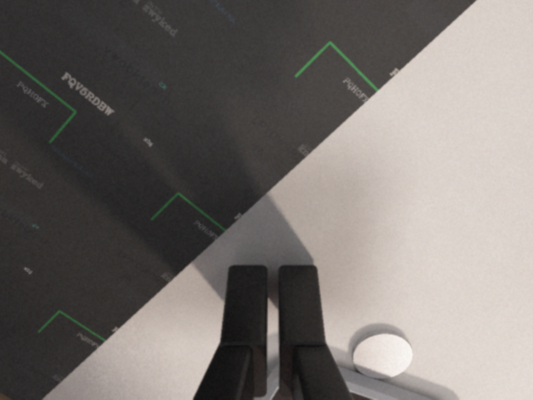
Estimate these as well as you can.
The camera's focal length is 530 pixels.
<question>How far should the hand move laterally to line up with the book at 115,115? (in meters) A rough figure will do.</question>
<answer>left: 0.04</answer>
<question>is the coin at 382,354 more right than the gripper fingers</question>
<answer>Yes</answer>
